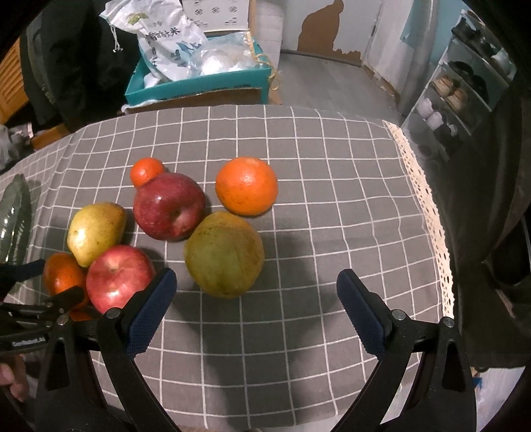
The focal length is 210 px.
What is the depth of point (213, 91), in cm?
40.1
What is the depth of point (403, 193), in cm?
23.1
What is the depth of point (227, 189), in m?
0.191
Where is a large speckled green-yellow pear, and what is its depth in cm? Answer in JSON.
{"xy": [224, 251], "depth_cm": 15.1}
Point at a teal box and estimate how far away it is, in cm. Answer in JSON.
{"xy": [257, 77], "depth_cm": 39.4}
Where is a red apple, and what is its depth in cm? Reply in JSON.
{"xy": [170, 204], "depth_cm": 16.9}
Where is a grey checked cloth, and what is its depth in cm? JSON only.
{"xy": [279, 354], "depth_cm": 16.4}
